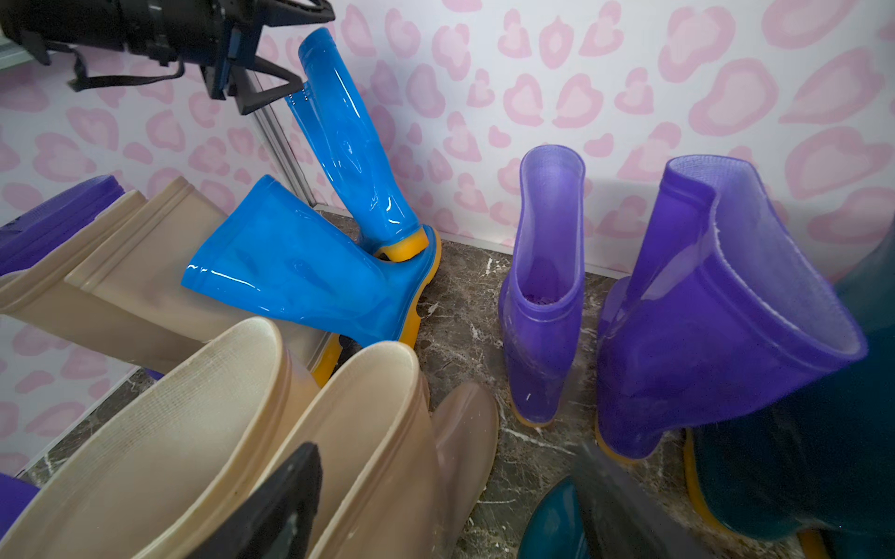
Suppose a gust pushed the beige boot at pixel (119, 338) leftward in the camera's view. Would that bring it nearer to the glossy translucent purple rubber boot at pixel (725, 323) side to side?
=> No
If this were one lens of a stereo pair, which would show the smaller disparity between left and right images: the glossy dark teal rubber boot at pixel (790, 468) or the beige boot at pixel (119, 338)?
=> The beige boot
If image x increased to the left instead, would the x of the glossy translucent purple rubber boot at pixel (725, 323) minus the x of the beige boot at pixel (119, 338) be negative or positive?
=> Negative
For a grab at the centre of this view, which way should the robot correct to get the glossy dark teal rubber boot at pixel (790, 468), left or right?
=> Right
